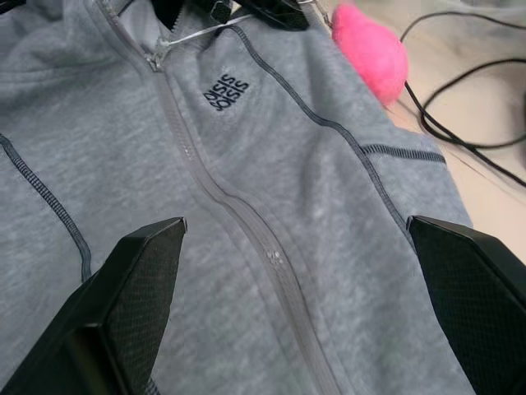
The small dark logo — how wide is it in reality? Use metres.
0.030

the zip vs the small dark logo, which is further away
small dark logo

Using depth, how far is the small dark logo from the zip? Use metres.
0.106

